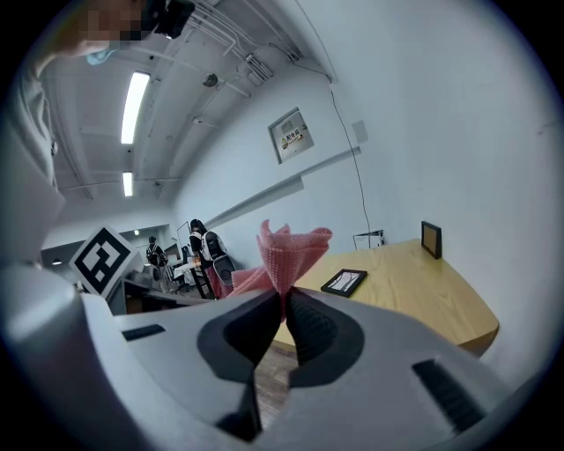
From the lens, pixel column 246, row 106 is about 157.7cm away.
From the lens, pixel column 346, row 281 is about 42.2cm away.
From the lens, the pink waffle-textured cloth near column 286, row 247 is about 9.6cm away.
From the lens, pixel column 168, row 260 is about 347.6cm away.
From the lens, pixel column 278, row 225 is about 175.7cm away.
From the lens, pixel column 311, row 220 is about 149.3cm away.
